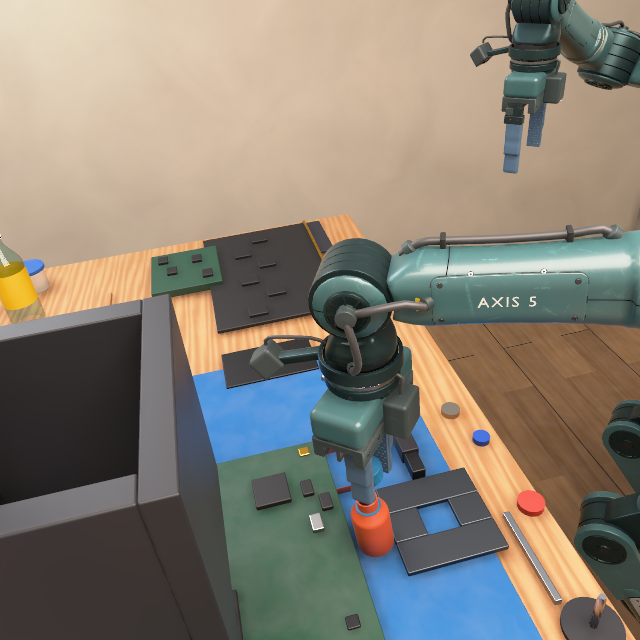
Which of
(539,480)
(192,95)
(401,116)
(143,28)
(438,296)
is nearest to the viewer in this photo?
(438,296)

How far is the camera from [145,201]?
223.7cm

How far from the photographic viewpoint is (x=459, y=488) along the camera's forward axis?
82.5 centimetres

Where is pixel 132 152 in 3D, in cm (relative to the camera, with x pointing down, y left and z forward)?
(-60.2, 67.4, 212.9)

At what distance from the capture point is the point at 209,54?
2012 mm

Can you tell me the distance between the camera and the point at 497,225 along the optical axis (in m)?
2.666

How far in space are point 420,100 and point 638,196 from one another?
4.042 feet

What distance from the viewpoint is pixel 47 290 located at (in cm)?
141.4

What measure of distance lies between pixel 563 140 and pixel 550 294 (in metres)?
2.405

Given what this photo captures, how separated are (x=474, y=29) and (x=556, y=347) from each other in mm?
1214

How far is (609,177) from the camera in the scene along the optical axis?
2.664 metres

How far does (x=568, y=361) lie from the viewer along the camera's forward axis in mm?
2161

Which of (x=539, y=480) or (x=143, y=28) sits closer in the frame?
(x=539, y=480)

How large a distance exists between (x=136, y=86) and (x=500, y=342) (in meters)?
1.610

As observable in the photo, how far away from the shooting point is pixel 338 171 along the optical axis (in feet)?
7.709

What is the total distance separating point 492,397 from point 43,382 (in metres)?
1.707

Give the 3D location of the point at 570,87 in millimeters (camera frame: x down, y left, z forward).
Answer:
(-935, -1008, 2383)

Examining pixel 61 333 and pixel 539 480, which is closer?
pixel 61 333

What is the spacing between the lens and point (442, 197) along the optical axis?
2522mm

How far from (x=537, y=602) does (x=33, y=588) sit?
1.847 ft

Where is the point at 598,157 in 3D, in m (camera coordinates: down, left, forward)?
(-0.711, -1.219, 2.593)

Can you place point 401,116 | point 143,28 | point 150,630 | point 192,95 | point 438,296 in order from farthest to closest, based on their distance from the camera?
point 401,116
point 192,95
point 143,28
point 150,630
point 438,296

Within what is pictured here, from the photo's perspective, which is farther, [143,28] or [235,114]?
[235,114]
